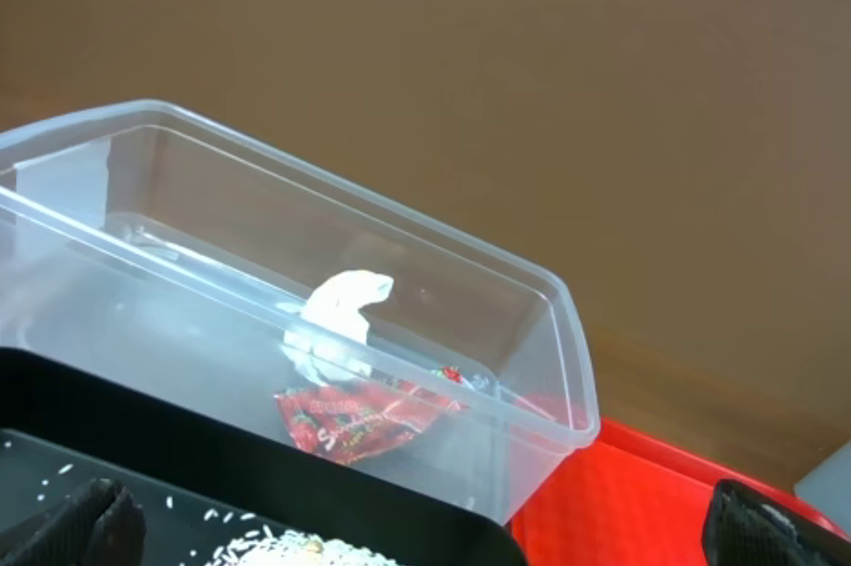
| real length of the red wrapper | 7.3 cm. |
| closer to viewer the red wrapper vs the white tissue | The red wrapper. |
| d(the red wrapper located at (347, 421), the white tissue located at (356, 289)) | 12.3 cm. |
